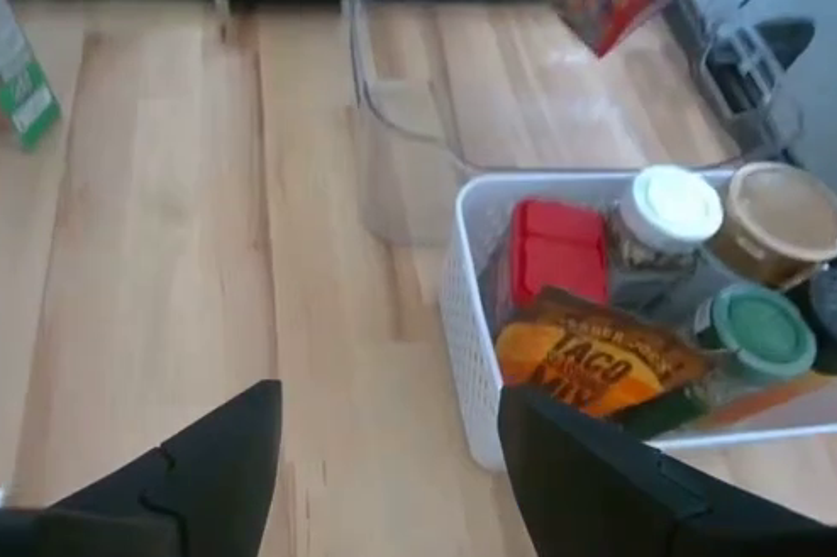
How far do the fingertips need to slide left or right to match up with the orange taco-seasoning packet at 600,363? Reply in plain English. I'd say 104 mm right.
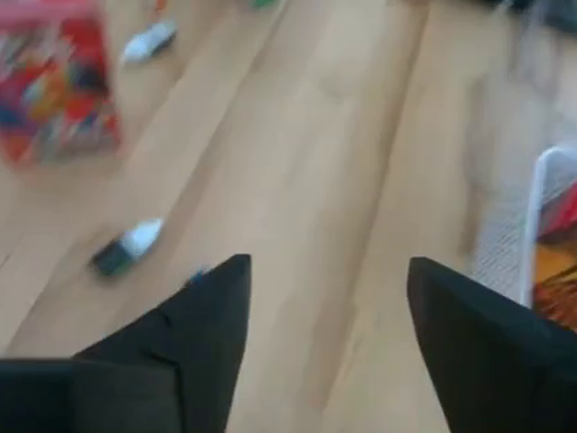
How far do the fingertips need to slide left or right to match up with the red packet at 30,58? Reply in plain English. I'd say 150 mm left.
